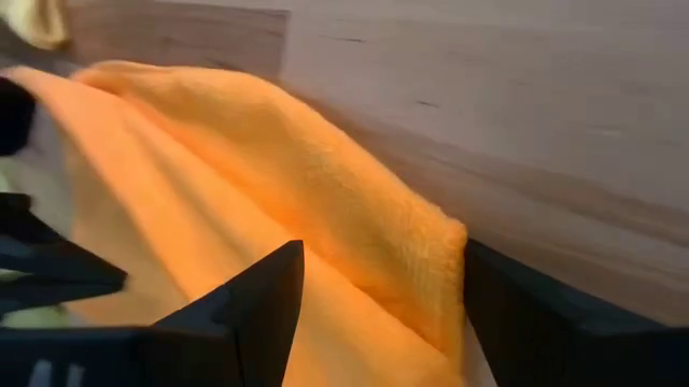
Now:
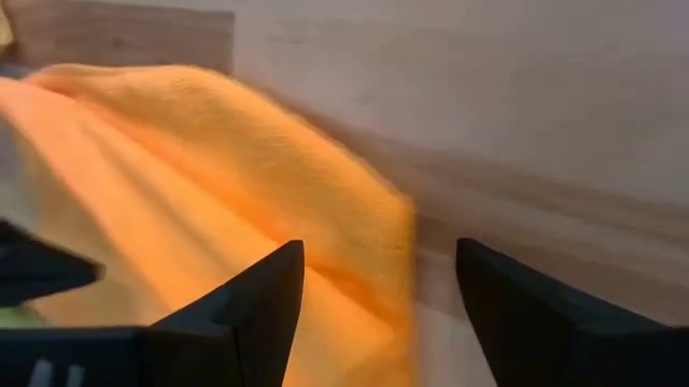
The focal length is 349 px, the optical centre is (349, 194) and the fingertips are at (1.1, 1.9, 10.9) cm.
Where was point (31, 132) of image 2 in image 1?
[75, 129]
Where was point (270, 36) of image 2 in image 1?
[324, 36]
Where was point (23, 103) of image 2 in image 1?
[69, 100]
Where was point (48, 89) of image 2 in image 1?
[95, 87]
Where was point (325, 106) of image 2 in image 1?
[379, 112]
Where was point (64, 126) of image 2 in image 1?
[107, 123]
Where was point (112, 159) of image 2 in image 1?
[154, 158]
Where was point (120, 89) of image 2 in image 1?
[166, 87]
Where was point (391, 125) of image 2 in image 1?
[450, 133]
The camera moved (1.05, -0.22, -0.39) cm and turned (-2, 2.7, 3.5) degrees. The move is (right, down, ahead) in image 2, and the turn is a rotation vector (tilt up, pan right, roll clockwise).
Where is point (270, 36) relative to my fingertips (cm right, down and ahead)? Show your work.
Match in image 1: (324, 36)
Lens distortion: small
With the camera's turn undone = (324, 36) rotated by (2, -2.7, -3.5) degrees = (297, 23)
Shift in x = 297 - 270 = 27 px
Pixels from centre = 297 - 349 = -52 px
Depth = (focal length × move right - pixels from centre × move ahead) / shift = (349 × 1.05 - (-52) × (-0.39)) / 27 = (366.45 - 20.28) / 27 = 346.17 / 27 = 12.8 cm
Right of the camera = (x - centre x) × depth / focal length = (270 - 349) × 12.8 / 349 = -2.9 cm
Down from the camera = (y - centre y) × depth / focal length = (36 - 194) × 12.8 / 349 = -5.8 cm
From the fingertips = (right, down, depth) - fingertips = (-2.9, -5.8, 12.8) - (1.1, 1.9, 10.9) = (-4.0, -7.7, 1.9) cm
Between the fingers? no
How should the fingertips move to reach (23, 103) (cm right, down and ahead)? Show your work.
Match in image 1: (69, 100)
Lens distortion: small
With the camera's turn undone = (69, 100) rotated by (2, -2.7, -3.5) degrees = (32, 101)
Shift in x = 32 - 23 = 9 px, too small to triangulate
Depth ≈ 19.2 cm
Right of the camera ≈ -18.2 cm
Down from the camera ≈ -5.1 cm
From the fingertips = (right, down, depth) - fingertips = (-18.2, -5.1, 19.2) - (1.1, 1.9, 10.9) = (-19.3, -7.0, 8.3) cm
Between the fingers? no
